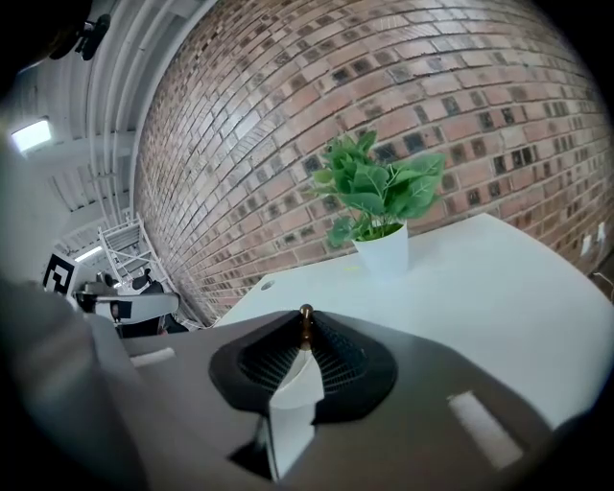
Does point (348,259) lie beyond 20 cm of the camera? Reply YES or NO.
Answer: YES
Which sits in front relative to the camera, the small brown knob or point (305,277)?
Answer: small brown knob
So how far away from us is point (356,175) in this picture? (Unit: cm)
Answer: 18.1
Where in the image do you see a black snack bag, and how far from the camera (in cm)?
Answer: not visible
